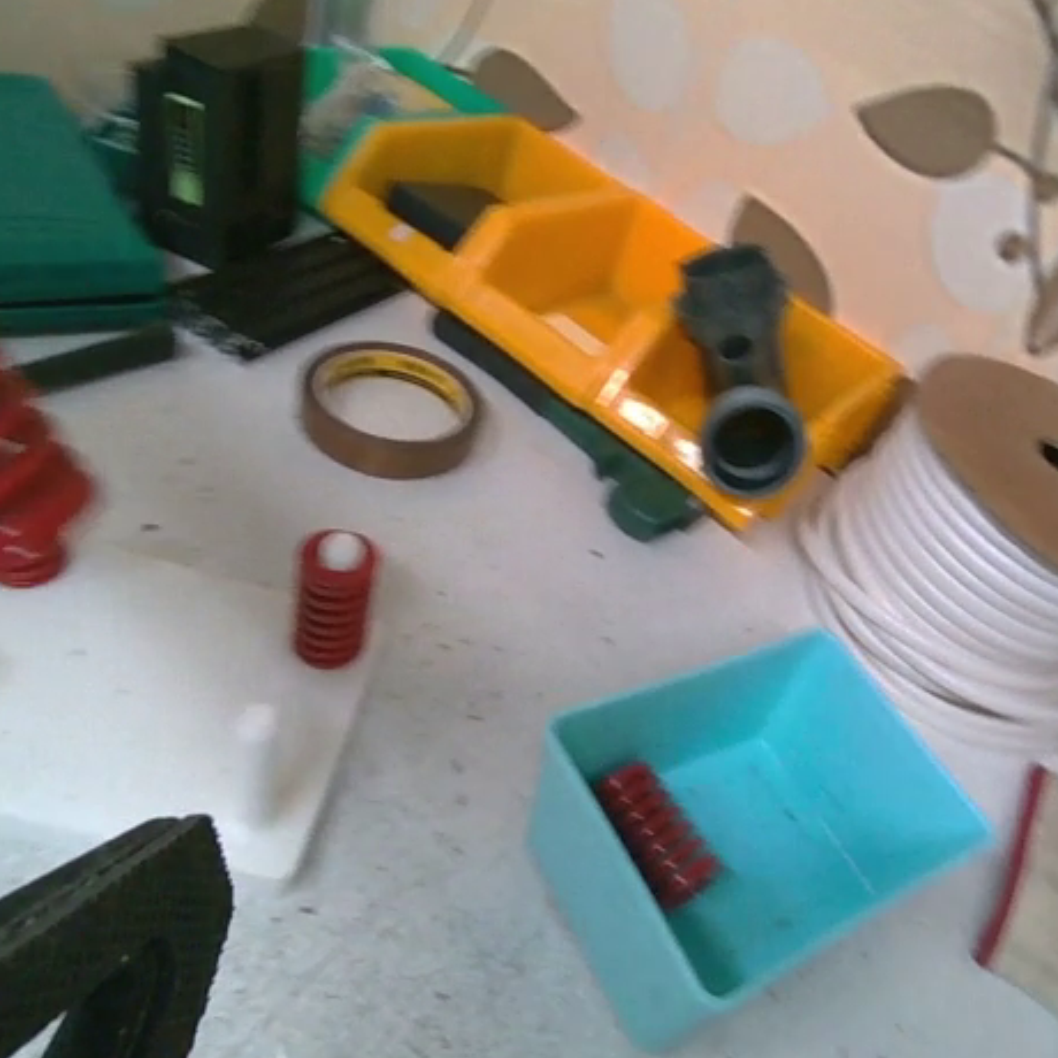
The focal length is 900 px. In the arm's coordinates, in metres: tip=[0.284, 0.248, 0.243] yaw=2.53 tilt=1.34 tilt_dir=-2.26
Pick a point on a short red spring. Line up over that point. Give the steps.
Short red spring: pixel (656, 826)
Spot straight below the gripper: below the picture
Offset right in the picture: about 0.073 m
Offset up in the picture: about 0.133 m
Picture right, in the arm's axes = (cos(yaw), sin(yaw)) = (cos(2.53), sin(2.53)) = (-0.819, 0.574)
Picture up, in the arm's axes = (-sin(yaw), cos(yaw)) = (-0.574, -0.819)
Move = offset right * picture right + offset up * picture up = 0.073 * (-0.819, 0.574) + 0.133 * (-0.574, -0.819) = (-0.136, -0.067) m
Goal = tip + move = (0.284, 0.248) + (-0.136, -0.067) = (0.148, 0.181) m
Length of the move = sqrt((-0.136)^2 + (-0.067)^2) = 0.152 m
Lined up to begin with (within 0.02 m)? 0.152 >= 0.02, so no
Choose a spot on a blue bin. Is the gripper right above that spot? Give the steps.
Blue bin: pixel (592, 854)
Spot straight below the gripper: below the picture
Offset right in the picture: about 0.043 m
Offset up in the picture: about 0.103 m
Picture right, in the arm's axes = (cos(yaw), sin(yaw)) = (cos(2.53), sin(2.53)) = (-0.819, 0.574)
Picture up, in the arm's axes = (-sin(yaw), cos(yaw)) = (-0.574, -0.819)
Move = offset right * picture right + offset up * picture up = 0.043 * (-0.819, 0.574) + 0.103 * (-0.574, -0.819) = (-0.094, -0.060) m
Goal = tip + move = (0.284, 0.248) + (-0.094, -0.060) = (0.190, 0.188) m
Length of the move = sqrt((-0.094)^2 + (-0.060)^2) = 0.112 m
Lined up (within 0.02 m)? 0.112 >= 0.02, so no
